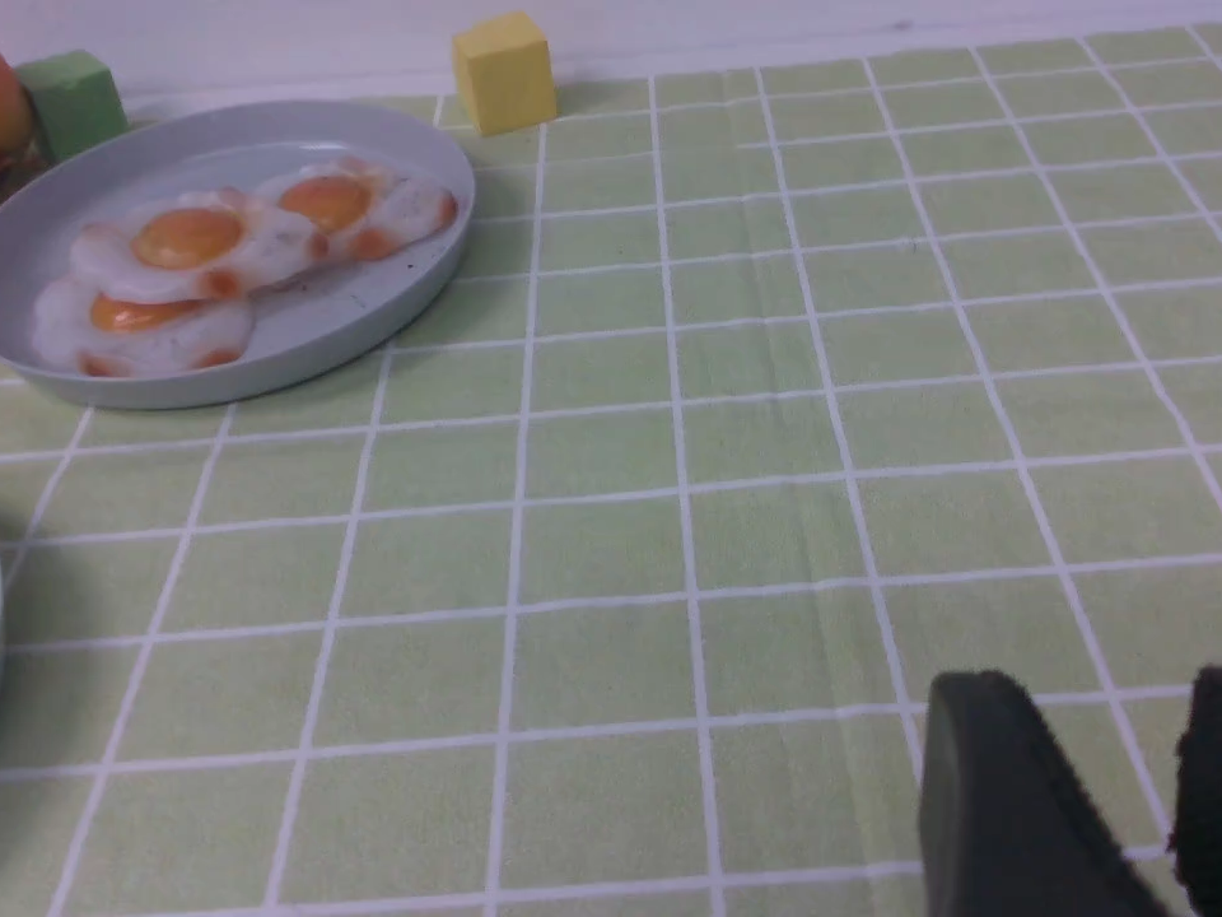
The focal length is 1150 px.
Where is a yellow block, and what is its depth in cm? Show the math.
Position in the image: (498, 52)
Endpoints: (457, 85), (549, 62)
Apparent size = √((549 - 457)² + (85 - 62)²) = 95 px
Actual size ≈ 4.0 cm
Distance = focal length · actual size / apparent size = 1150 · 4.0 / 95 = 48.4 cm
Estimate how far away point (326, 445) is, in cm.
35.7
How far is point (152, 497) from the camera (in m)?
0.346
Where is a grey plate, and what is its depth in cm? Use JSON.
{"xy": [329, 320], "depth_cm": 40.3}
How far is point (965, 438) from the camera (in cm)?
33.5
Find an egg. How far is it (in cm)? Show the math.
Position in the image: (199, 246)
Endpoints: (70, 254), (324, 237)
Apparent size = √((324 - 70)² + (254 - 237)²) = 255 px
Actual size ≈ 8.9 cm
Distance = focal length · actual size / apparent size = 1150 · 8.9 / 255 = 40.1 cm
